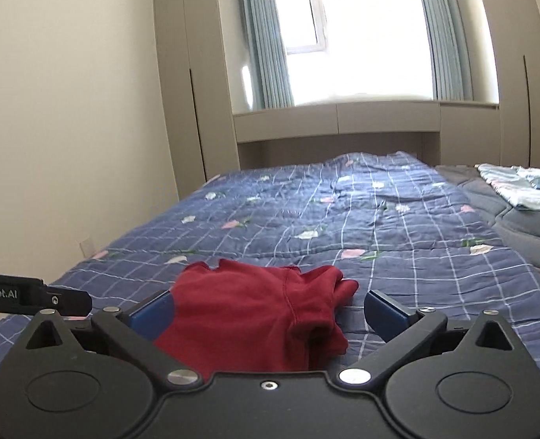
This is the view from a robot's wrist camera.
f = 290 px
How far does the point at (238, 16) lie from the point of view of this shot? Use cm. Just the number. 195.0
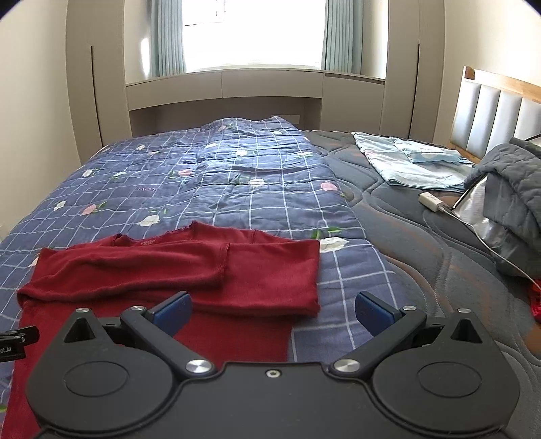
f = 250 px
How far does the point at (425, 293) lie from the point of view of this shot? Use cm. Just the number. 35.2
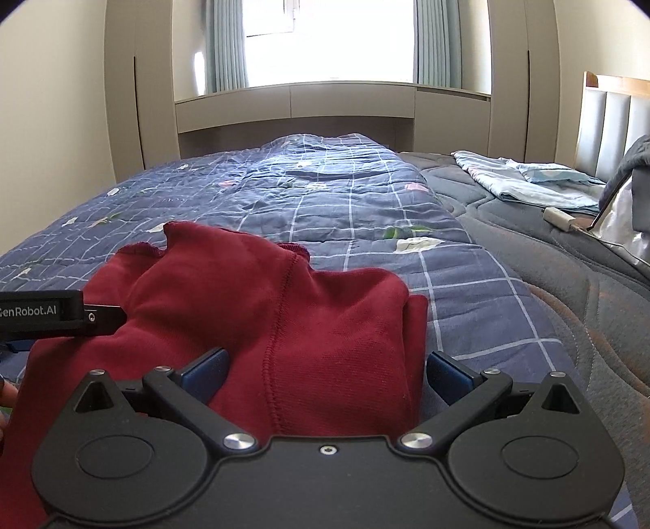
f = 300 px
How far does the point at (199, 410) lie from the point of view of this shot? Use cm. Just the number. 6.6
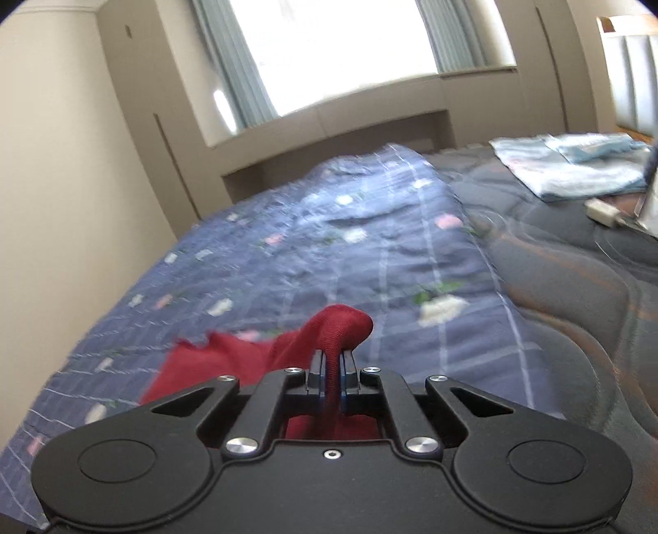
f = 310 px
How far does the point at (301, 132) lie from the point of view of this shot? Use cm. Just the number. 153.5
